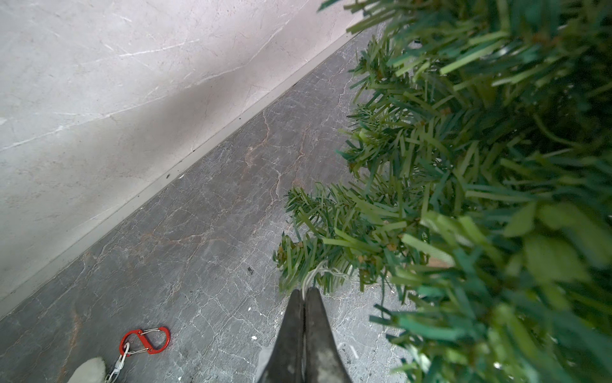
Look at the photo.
Tell me how far into the scene the spot at (227,101) sits, measured from the camera.
35.7 cm.
Looking from the camera, how much further away is the spot at (162,230) than the spot at (102,116)?
4.3 cm.
Camera distance of the spot at (106,228)?
28.9 cm.
Range to the spot at (309,104)?
38.1 cm.
Tell me how far into the scene the spot at (67,211) sits, measured from the camera.
27.1 cm.
Please report the distance between the lens and the spot at (395,348).
22.7 cm.
